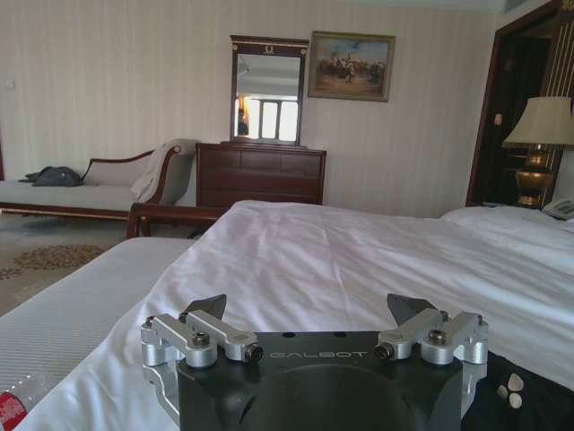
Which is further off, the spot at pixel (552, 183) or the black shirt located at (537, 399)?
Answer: The spot at pixel (552, 183).
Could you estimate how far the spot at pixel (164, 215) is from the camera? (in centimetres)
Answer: Estimated at 170.4 cm.
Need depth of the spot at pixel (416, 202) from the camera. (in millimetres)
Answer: About 3693 mm from the camera.
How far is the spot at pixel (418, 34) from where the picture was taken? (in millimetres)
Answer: That's 3358 mm.
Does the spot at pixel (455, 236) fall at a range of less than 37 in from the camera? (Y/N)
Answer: N
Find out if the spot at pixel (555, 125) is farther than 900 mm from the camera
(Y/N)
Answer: Y
